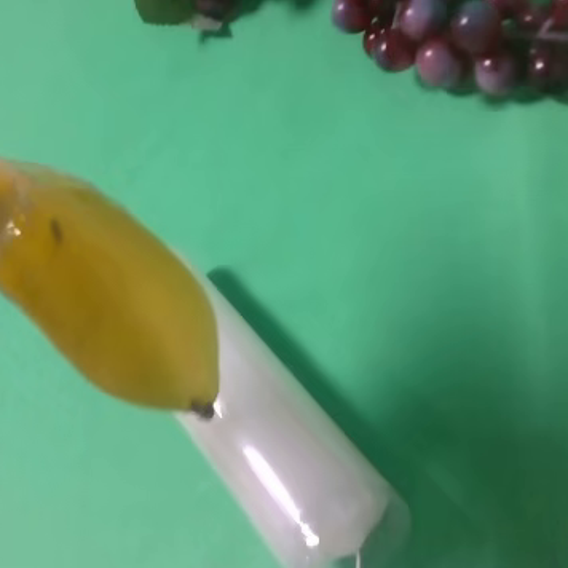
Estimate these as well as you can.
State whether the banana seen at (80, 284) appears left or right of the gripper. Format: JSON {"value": "left"}
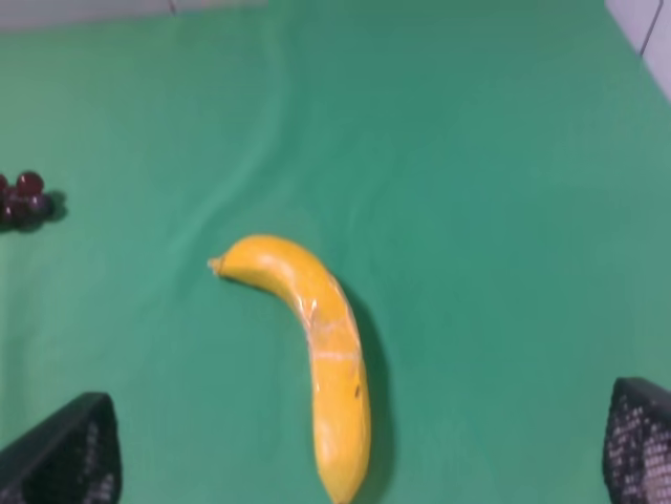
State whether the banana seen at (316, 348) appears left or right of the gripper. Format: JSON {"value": "left"}
